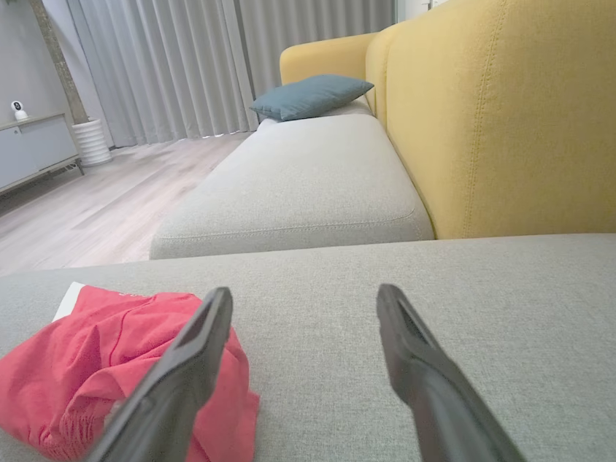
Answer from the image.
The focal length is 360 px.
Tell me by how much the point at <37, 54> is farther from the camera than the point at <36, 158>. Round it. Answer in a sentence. It's 52 centimetres deeper.
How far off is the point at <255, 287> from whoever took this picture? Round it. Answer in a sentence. I'd say 40 centimetres.
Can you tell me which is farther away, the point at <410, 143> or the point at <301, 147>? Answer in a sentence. The point at <301, 147> lies farther out.
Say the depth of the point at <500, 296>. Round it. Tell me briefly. Approximately 34 centimetres.
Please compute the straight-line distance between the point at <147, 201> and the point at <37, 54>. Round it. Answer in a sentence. That's roughly 213 centimetres.
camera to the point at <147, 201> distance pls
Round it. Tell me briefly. About 207 centimetres from the camera.
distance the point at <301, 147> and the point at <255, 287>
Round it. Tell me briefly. Around 76 centimetres, point to point.
